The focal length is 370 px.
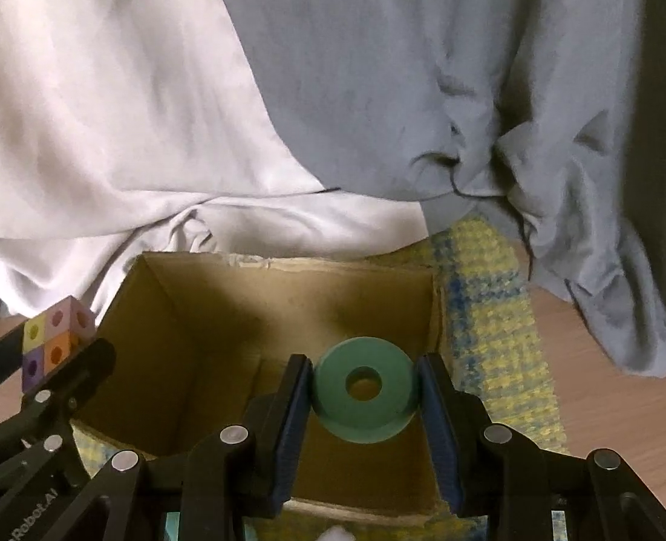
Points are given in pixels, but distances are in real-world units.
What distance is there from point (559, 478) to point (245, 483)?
66 millimetres

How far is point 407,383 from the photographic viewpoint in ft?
0.36

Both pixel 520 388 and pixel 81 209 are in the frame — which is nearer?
pixel 520 388

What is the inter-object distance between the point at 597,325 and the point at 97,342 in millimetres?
428

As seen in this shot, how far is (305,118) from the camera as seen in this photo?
358mm

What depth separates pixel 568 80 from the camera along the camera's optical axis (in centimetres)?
20.3

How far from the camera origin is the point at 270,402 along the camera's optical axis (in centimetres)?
9.4

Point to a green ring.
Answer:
(363, 390)

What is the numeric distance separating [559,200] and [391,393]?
0.34 m

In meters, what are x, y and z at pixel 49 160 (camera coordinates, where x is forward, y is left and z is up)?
(0.298, 0.302, 0.114)

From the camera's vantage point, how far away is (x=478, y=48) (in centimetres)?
27.2

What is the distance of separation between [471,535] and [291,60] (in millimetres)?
429

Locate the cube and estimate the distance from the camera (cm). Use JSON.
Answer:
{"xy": [56, 343], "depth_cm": 13.1}

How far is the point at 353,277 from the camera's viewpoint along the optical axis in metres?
0.24

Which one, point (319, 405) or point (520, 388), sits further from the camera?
point (520, 388)

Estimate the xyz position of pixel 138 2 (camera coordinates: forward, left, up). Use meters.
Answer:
(0.234, 0.179, 0.235)

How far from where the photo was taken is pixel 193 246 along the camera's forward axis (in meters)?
0.47

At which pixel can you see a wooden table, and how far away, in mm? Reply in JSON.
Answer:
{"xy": [661, 397], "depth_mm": 265}

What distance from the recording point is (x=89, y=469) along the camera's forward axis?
297 millimetres

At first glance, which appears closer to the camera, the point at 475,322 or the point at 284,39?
the point at 284,39
